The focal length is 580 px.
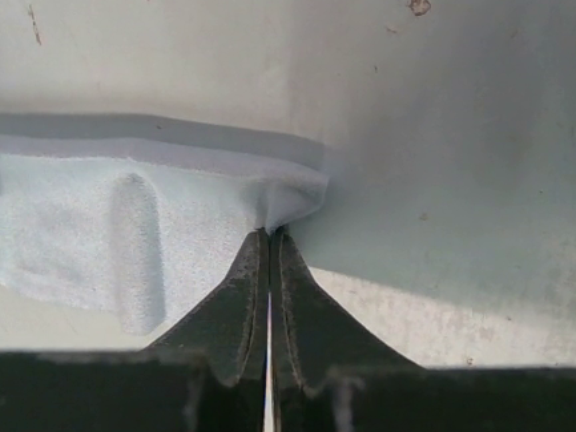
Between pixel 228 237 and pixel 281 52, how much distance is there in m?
0.054

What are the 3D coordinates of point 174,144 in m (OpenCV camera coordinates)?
(-0.030, -0.019, 0.152)

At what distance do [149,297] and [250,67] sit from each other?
8.5 centimetres

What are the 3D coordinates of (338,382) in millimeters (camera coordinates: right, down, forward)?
(3, 10, 36)

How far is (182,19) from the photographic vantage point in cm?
13.5

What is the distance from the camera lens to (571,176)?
0.116 metres

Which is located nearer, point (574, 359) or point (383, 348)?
point (383, 348)

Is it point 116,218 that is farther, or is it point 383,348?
point 116,218

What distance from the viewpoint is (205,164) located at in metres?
0.148

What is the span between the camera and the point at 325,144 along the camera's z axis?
135mm

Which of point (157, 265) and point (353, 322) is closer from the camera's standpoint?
point (353, 322)

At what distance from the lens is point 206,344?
0.080 meters

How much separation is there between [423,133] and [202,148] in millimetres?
57

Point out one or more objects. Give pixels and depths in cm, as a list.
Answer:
- cloth (105, 219): 17.4 cm

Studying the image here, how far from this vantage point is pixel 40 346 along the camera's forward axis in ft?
0.727

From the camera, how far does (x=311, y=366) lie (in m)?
0.072

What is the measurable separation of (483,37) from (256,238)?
0.220ft

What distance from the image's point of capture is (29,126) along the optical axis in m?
0.171
